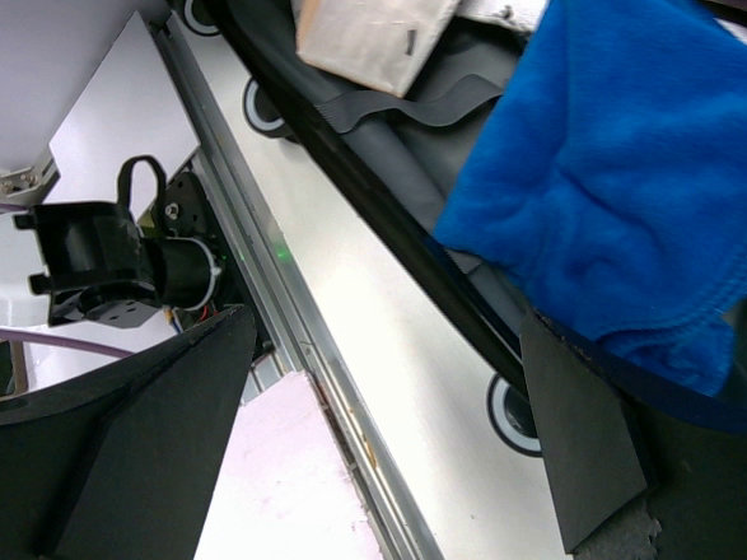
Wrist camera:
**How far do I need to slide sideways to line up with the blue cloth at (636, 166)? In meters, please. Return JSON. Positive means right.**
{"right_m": 0.093}

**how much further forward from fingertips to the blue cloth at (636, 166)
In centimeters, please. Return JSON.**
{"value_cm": 6.7}

